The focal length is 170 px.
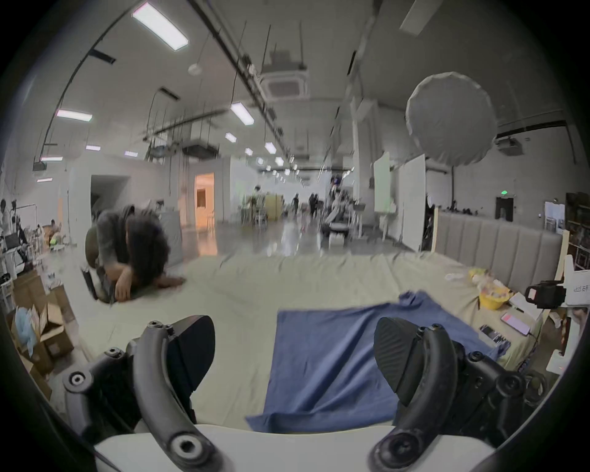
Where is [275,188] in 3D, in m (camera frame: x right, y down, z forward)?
(-0.908, -2.166, 7.630)

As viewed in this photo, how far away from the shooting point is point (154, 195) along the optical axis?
5513mm

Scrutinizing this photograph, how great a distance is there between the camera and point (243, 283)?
0.809 metres

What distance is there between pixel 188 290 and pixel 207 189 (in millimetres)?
7370

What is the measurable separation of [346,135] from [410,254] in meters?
7.159

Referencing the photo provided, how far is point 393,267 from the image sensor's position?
3.155 feet

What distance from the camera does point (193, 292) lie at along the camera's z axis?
2.250 ft

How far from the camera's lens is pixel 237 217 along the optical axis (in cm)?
722.1

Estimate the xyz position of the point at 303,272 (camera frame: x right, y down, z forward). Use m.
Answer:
(0.046, 0.198, 0.958)

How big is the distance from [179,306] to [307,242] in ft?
11.821

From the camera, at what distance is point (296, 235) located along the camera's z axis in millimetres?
4833

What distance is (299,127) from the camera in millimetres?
7159

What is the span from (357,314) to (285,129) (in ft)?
28.035

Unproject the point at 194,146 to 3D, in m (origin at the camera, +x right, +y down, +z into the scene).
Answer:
(-3.868, -3.474, 5.407)

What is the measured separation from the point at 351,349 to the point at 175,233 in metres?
2.765

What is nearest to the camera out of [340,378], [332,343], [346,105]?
[340,378]

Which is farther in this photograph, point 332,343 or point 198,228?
point 198,228

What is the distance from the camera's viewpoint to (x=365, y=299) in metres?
0.648

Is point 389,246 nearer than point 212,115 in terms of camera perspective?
Yes

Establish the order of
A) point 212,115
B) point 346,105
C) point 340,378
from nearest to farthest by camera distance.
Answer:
point 340,378 → point 212,115 → point 346,105

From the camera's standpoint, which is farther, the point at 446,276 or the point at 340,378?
the point at 446,276

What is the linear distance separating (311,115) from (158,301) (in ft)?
27.198

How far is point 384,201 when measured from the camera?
3.932 m
